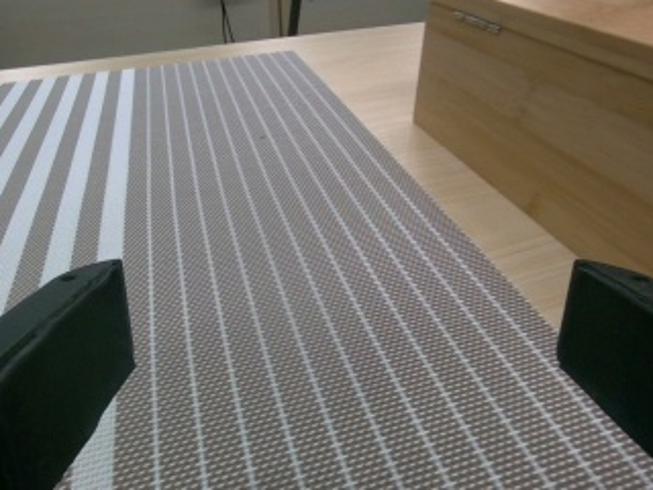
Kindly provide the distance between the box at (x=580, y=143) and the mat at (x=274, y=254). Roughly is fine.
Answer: Looks like 13 centimetres.
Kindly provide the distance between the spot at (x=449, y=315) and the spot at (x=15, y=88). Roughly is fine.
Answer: Looks like 40 centimetres.
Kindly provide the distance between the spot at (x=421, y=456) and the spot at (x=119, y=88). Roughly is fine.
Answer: Looks like 36 centimetres.
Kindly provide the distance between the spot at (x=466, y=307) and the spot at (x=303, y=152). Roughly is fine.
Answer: Looks like 14 centimetres.
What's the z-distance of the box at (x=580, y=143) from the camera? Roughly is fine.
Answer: Approximately 18 centimetres.
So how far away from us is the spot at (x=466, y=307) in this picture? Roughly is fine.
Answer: It's about 17 centimetres away.
